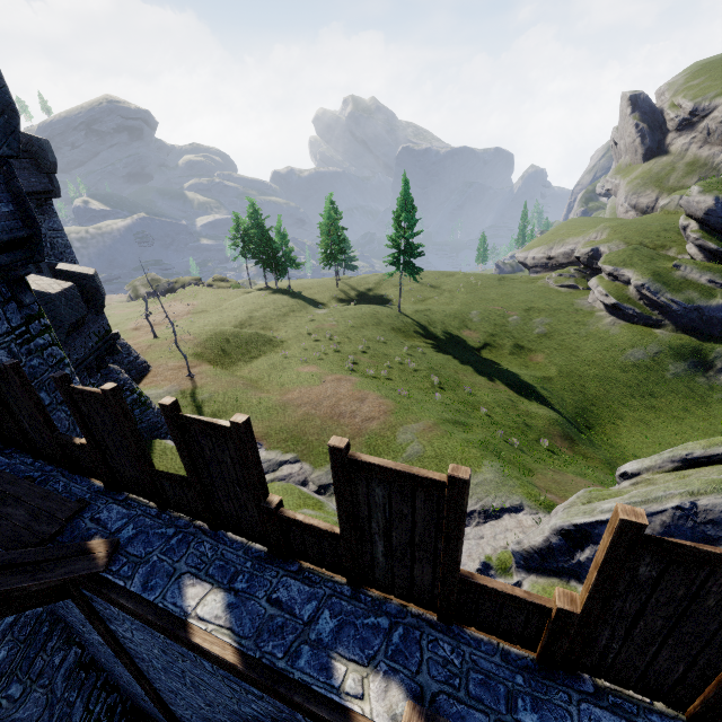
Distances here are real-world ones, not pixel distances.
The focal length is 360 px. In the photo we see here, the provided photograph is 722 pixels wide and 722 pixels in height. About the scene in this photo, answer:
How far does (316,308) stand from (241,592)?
4336cm

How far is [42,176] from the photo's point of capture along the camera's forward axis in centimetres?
2131

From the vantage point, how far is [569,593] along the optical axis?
294 cm

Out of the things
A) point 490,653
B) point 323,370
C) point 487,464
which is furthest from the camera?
point 323,370

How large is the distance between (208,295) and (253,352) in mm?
30736

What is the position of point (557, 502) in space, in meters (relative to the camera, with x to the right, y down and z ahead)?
(8.80, 6.33, 16.14)

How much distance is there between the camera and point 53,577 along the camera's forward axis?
4195 mm

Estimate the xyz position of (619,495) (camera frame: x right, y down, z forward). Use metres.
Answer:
(7.63, 3.97, 10.64)

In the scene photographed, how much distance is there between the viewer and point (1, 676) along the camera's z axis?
19.7 ft

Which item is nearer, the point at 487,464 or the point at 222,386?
the point at 487,464

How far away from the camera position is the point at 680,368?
112 ft

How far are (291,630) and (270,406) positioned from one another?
816 inches

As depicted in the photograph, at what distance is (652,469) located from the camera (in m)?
10.5

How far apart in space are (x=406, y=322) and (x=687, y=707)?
132 feet

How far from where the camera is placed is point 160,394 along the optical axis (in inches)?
965

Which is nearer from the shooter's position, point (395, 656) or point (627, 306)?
point (395, 656)

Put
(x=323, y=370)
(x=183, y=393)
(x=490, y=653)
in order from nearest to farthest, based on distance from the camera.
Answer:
1. (x=490, y=653)
2. (x=183, y=393)
3. (x=323, y=370)

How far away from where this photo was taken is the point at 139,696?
8.18 metres

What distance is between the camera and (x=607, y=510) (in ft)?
32.2

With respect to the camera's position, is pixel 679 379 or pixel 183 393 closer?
pixel 183 393

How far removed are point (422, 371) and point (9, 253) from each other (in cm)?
2785

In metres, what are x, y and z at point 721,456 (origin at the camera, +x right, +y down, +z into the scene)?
(9.49, 2.51, 9.50)

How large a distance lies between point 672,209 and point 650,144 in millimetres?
20427
